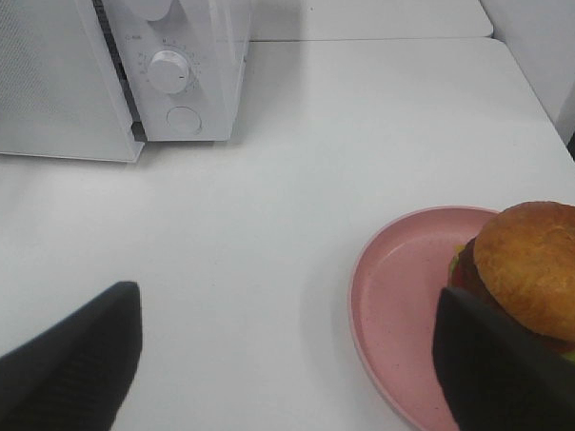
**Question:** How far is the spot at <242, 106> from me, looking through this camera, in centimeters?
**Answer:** 57.2

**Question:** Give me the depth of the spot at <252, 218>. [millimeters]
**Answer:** 452

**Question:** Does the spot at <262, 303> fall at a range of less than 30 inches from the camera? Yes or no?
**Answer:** yes

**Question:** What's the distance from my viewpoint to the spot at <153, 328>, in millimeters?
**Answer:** 384

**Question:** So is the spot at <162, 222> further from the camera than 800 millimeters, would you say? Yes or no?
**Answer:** no

